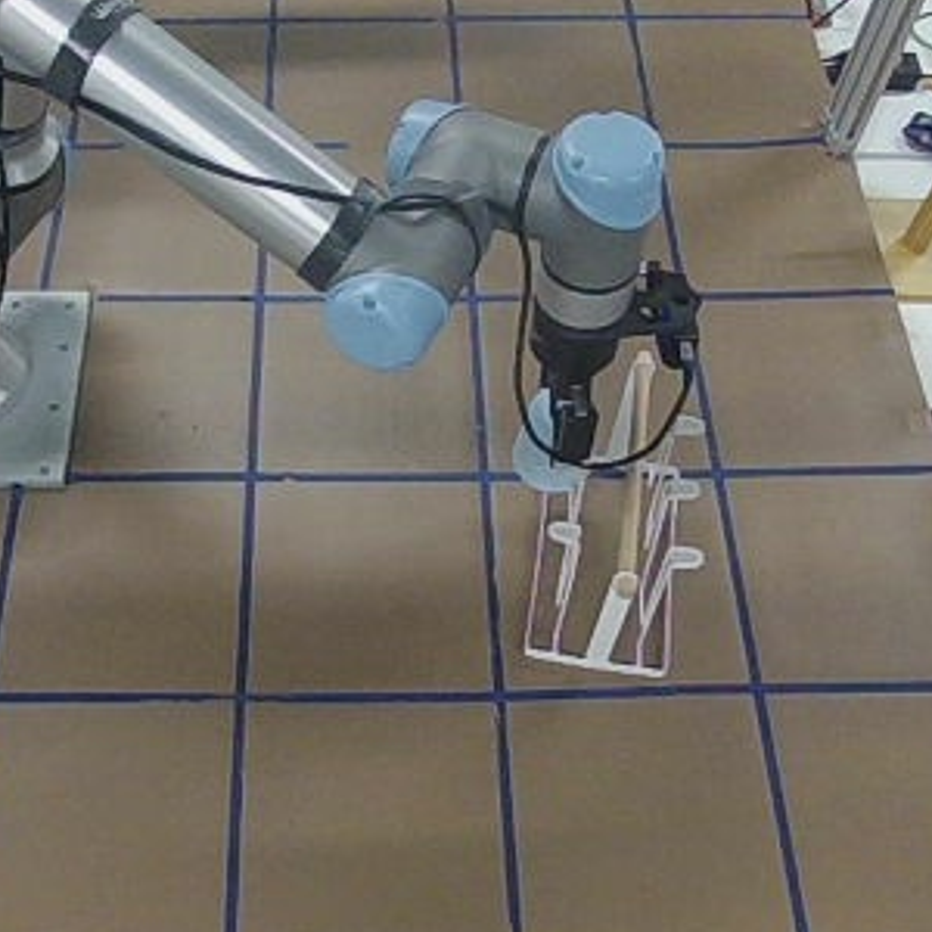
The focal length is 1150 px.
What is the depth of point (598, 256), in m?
0.821
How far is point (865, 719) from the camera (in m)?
1.044
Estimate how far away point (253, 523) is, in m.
1.153
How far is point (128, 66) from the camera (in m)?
0.714
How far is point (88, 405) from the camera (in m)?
1.226
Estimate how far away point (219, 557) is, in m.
1.131
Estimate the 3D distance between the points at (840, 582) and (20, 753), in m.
0.792
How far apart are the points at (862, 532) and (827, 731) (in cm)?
22.1
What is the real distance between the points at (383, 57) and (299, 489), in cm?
66.9
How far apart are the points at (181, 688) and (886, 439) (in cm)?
76.4
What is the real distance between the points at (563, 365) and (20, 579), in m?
0.565
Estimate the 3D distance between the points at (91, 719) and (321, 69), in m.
0.909
